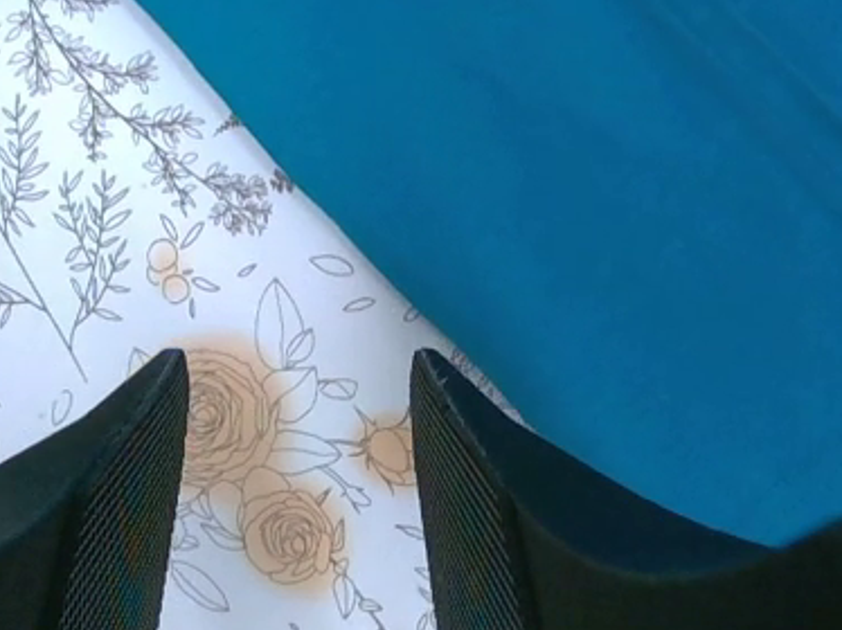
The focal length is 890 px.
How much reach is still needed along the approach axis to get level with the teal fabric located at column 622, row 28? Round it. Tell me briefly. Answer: Estimated 0.12m.
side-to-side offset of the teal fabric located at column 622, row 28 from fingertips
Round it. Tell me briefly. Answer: Should be 0.09m right.
